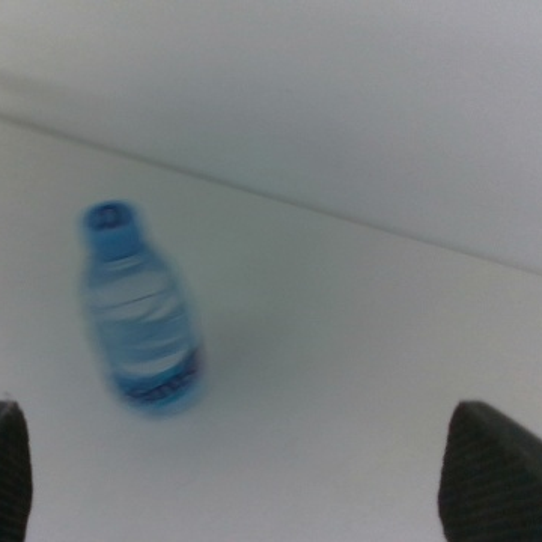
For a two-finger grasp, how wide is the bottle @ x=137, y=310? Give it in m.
I'd estimate 0.055m.

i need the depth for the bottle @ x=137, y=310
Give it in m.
Estimated at 0.371m.

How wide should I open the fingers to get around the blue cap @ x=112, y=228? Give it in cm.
I'd estimate 2.6cm.

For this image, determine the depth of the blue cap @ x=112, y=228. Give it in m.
Close to 0.343m.

